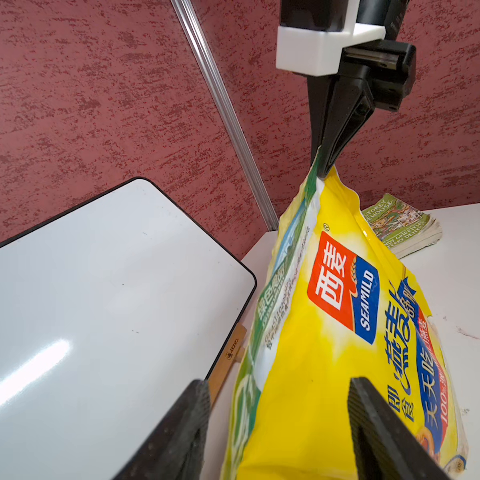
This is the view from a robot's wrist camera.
Question: Is the arm lined up on the yellow pouch, give or take 3 centimetres?
a) No
b) Yes
Answer: a) No

Question: In the direction the gripper is pointing, how far off is the yellow pouch?
a) 12.8 centimetres
b) 23.2 centimetres
c) 7.1 centimetres
Answer: c) 7.1 centimetres

